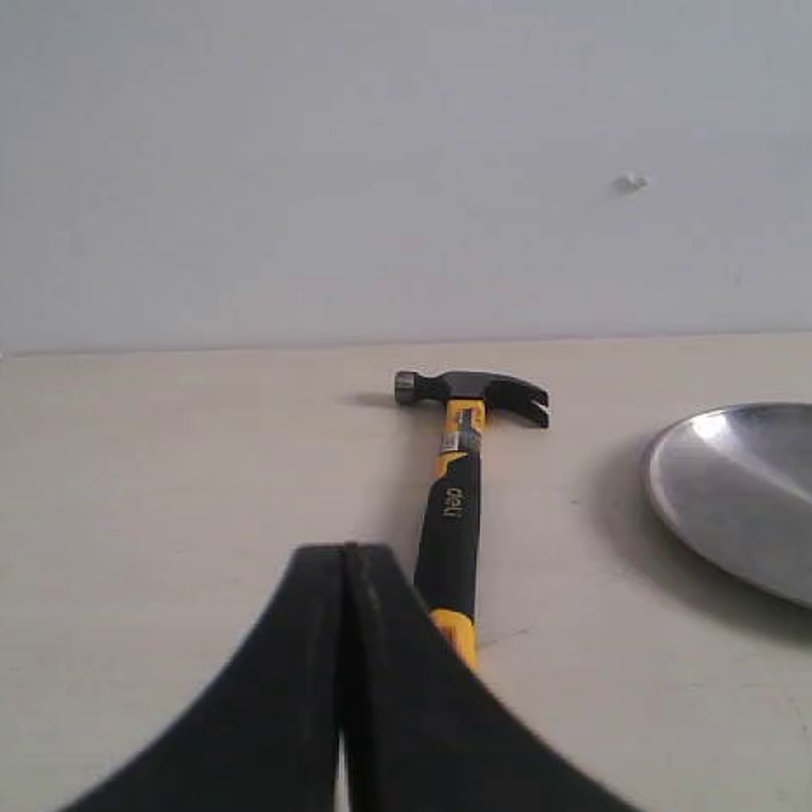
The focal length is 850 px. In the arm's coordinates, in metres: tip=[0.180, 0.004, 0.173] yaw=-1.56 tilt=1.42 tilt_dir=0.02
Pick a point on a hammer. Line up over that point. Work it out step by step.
Hammer: pixel (456, 492)
Where the gripper would land: below the image
Offset right in the image ~ 0.045 m
Offset up in the image ~ 0.279 m
Image right, in the arm's axes = (cos(yaw), sin(yaw)) = (cos(-1.56), sin(-1.56)) = (0.011, -1.000)
Image up, in the arm's axes = (-sin(yaw), cos(yaw)) = (1.000, 0.011)
Move = offset right * image right + offset up * image up = 0.045 * (0.011, -1.000) + 0.279 * (1.000, 0.011) = (0.279, -0.042) m
Goal = tip + move = (0.180, 0.004) + (0.279, -0.042) = (0.459, -0.038) m
Length of the move = sqrt(0.279**2 + (-0.042)**2) = 0.282 m
Lined up before moving (within 0.02 m)? 0.282 >= 0.02, so no
